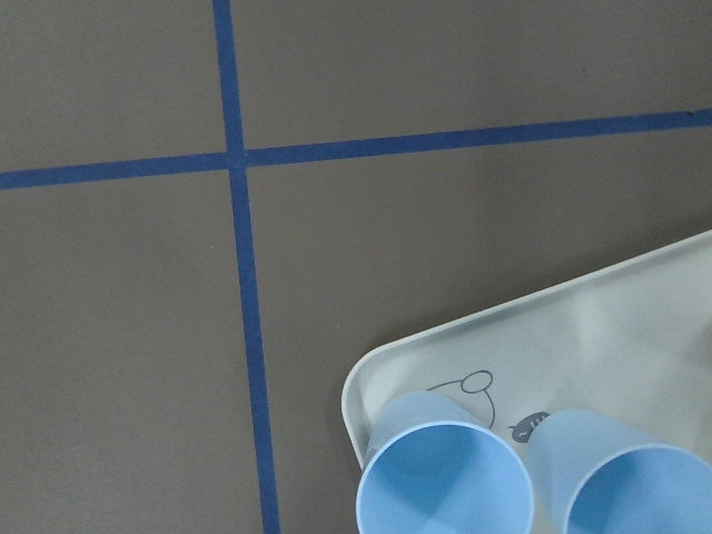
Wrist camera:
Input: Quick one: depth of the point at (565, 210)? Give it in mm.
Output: around 300 mm
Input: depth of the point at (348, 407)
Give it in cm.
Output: around 29.3 cm
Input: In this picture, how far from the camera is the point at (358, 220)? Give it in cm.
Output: around 29.8 cm
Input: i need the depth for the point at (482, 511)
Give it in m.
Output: around 0.256 m
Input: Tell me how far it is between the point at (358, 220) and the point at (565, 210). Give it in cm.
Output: around 12.0 cm
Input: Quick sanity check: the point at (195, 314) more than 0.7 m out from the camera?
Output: no
